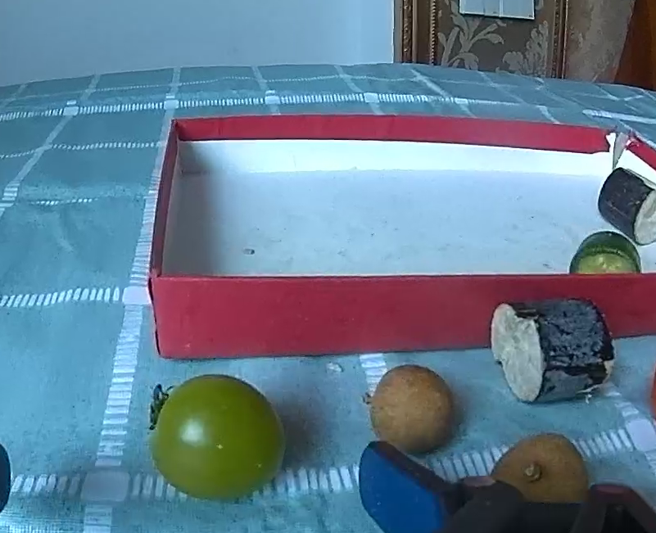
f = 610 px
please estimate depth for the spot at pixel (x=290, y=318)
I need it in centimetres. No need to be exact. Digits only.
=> 20
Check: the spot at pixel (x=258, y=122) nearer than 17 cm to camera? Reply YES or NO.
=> NO
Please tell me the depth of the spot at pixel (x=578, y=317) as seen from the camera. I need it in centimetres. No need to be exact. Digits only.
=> 19
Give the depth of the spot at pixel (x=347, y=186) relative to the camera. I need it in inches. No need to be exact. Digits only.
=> 14
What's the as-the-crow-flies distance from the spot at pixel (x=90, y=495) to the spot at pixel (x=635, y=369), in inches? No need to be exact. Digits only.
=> 8
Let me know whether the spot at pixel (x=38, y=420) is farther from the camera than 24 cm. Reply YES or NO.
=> NO
